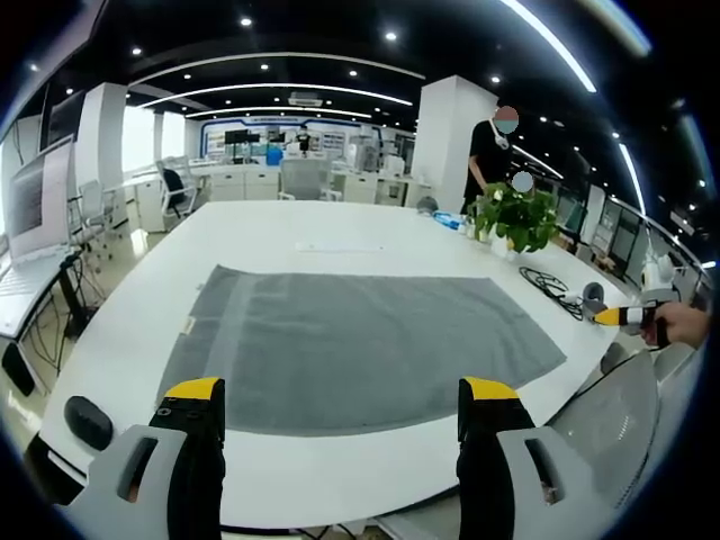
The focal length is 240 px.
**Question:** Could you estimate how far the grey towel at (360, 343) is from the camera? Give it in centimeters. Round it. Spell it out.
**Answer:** thirty-five centimetres

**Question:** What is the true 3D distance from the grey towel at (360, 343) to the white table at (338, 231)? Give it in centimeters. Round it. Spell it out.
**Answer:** fifty centimetres

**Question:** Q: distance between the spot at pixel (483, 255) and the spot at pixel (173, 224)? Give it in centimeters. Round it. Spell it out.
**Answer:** three hundred forty-seven centimetres

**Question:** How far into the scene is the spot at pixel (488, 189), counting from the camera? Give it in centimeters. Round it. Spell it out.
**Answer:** eighty centimetres

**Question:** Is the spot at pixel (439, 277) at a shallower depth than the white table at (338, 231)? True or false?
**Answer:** true

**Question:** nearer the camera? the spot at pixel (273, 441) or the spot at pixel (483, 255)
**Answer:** the spot at pixel (273, 441)

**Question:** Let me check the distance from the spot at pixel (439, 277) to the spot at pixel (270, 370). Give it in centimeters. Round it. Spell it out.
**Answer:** forty-six centimetres

